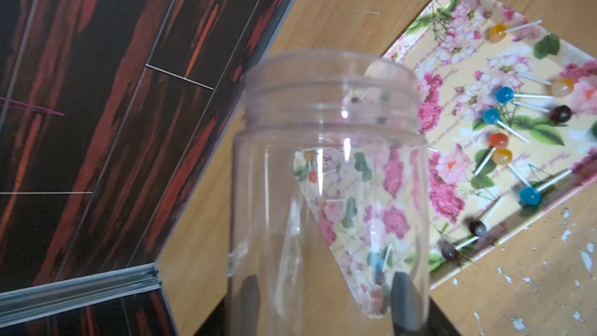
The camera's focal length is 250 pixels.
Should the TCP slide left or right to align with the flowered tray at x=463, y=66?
Right, as far as I can tell.
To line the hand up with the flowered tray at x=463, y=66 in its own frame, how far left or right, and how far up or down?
You'd move 5.8 inches right and 1.7 inches up.
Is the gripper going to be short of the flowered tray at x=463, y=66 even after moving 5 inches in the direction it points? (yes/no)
yes
